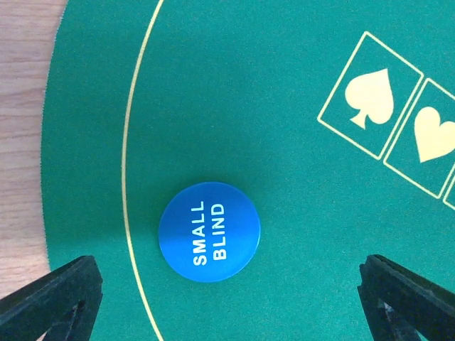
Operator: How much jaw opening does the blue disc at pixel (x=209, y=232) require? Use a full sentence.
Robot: In reality, the blue disc at pixel (x=209, y=232) is 48 mm wide.
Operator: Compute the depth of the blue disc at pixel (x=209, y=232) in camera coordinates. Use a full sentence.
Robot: The depth of the blue disc at pixel (x=209, y=232) is 132 mm.
